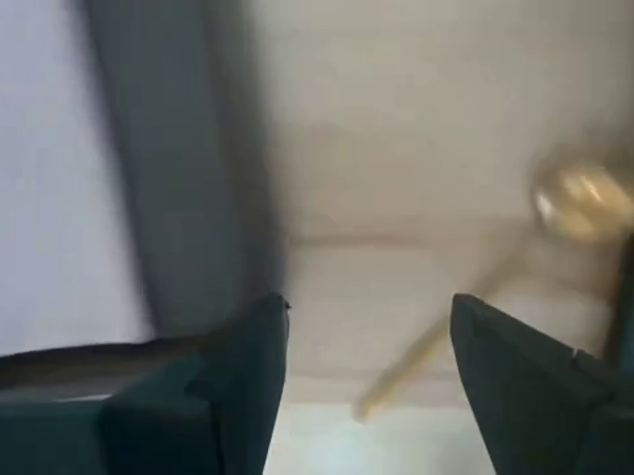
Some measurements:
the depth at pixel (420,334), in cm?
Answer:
24.8 cm.
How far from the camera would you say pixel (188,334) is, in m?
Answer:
The camera is 0.252 m from pixel (188,334).
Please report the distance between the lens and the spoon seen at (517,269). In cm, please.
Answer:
23.4 cm from the camera.
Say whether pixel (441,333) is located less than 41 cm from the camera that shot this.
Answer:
Yes.
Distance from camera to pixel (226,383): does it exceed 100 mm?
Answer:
No.
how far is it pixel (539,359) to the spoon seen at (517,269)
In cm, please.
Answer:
~18.3 cm
